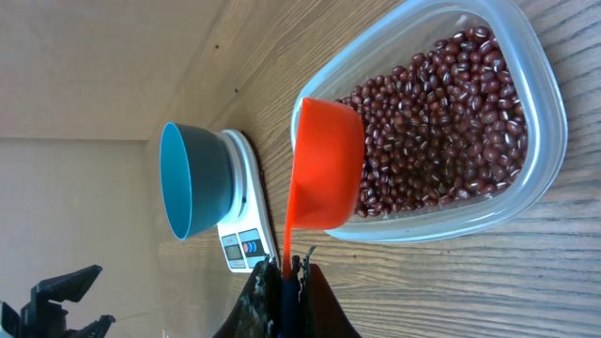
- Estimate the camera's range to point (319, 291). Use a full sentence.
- In camera coordinates, point (319, 291) has a depth of 73 mm.
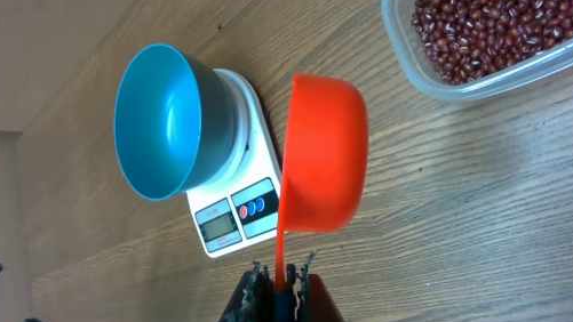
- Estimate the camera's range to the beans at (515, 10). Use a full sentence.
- In camera coordinates, the beans at (515, 10) has a depth of 236 mm.
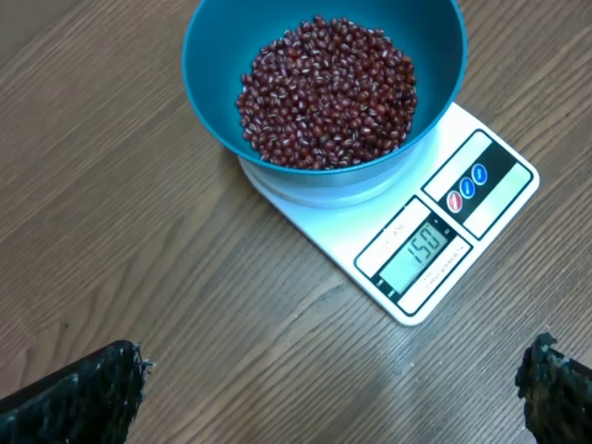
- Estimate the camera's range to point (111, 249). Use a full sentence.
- In camera coordinates, point (111, 249) has a depth of 329 mm.
